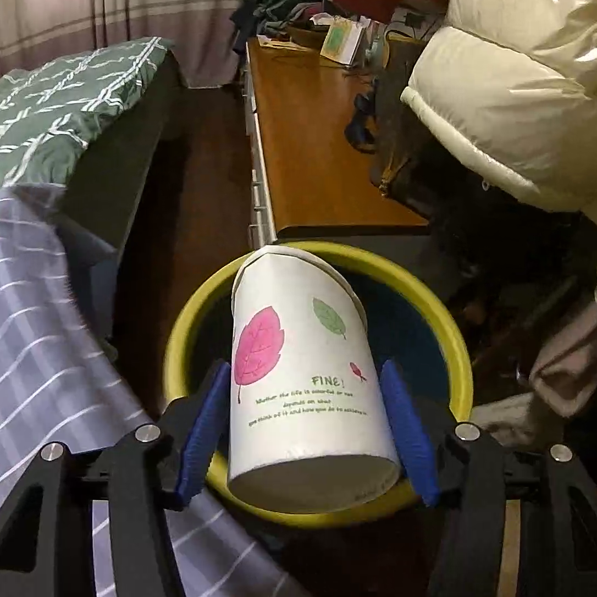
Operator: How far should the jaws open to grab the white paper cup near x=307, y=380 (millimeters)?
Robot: The real-world width of the white paper cup near x=307, y=380 is close to 47 mm.
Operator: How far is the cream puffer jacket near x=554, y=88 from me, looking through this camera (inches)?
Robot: The cream puffer jacket near x=554, y=88 appears at a camera distance of 6.5 in.
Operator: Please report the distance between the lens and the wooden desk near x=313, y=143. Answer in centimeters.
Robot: Looking through the camera, the wooden desk near x=313, y=143 is about 68.4 cm away.
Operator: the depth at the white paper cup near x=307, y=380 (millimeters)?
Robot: The camera is separated from the white paper cup near x=307, y=380 by 92 mm.
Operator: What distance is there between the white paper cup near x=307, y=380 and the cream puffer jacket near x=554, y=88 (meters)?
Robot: From the white paper cup near x=307, y=380 to the cream puffer jacket near x=554, y=88 it is 0.262 m.
